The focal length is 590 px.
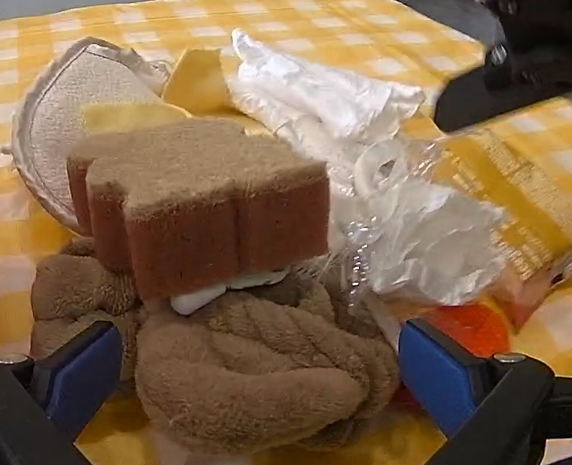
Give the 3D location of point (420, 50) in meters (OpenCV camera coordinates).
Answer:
(0.123, -0.163, 0.510)

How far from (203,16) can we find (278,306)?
0.420 meters

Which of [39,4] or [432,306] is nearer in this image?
[432,306]

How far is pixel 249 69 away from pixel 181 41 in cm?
15.5

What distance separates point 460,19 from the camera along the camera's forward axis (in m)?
1.848

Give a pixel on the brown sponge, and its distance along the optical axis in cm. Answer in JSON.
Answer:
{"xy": [200, 200], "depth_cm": 16.8}

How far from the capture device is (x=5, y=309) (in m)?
0.239

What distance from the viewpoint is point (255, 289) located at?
194 millimetres

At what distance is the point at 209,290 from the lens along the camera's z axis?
0.181 meters

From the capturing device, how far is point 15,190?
11.89 inches

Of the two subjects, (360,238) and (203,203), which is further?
(360,238)

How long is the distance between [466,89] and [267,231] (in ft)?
0.240

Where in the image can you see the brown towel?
(256, 373)

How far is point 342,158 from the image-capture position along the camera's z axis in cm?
32.0

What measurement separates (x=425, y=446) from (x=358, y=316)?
0.064m

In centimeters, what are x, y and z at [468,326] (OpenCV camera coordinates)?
(7.0, 3.6, 21.8)

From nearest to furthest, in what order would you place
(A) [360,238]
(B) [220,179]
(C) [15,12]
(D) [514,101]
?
1. (D) [514,101]
2. (B) [220,179]
3. (A) [360,238]
4. (C) [15,12]

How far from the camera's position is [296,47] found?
1.595ft

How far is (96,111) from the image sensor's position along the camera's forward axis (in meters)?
0.270
